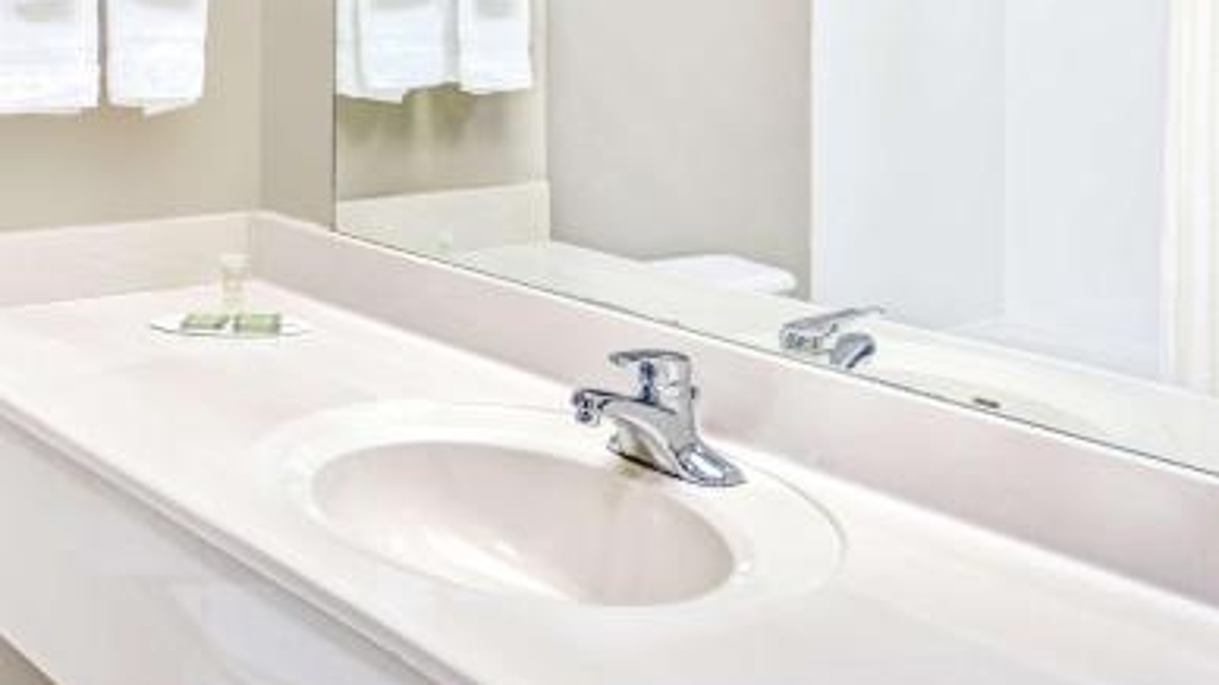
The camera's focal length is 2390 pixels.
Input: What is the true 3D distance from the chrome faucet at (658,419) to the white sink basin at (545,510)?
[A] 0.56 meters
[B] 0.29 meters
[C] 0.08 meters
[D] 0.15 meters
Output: D
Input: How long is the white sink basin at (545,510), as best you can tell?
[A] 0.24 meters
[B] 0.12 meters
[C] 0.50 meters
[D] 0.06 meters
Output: C
